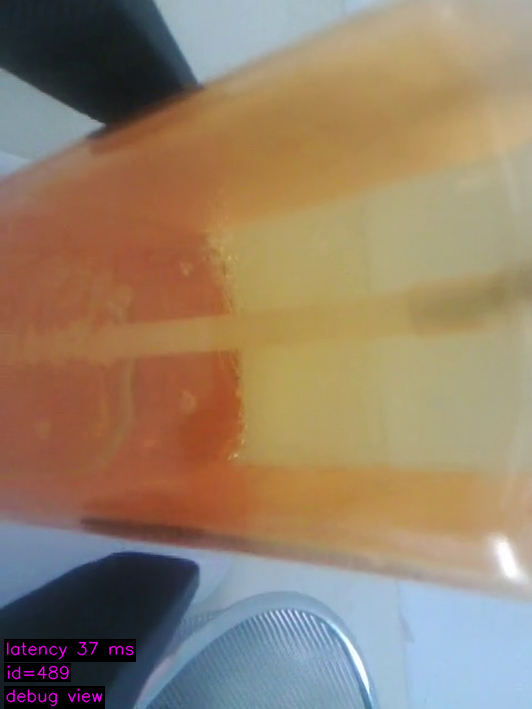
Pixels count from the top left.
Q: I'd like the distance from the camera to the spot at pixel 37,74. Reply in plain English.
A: I'd say 0.101m.
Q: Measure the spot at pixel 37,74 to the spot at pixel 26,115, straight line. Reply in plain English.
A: 0.152m or so.
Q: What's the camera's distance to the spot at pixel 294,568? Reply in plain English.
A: I'd estimate 0.357m.
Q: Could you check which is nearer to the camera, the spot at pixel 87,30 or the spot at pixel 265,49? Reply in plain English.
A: The spot at pixel 87,30.
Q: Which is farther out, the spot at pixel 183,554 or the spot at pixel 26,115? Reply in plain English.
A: The spot at pixel 183,554, it's more distant.
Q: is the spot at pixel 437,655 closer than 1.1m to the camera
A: yep
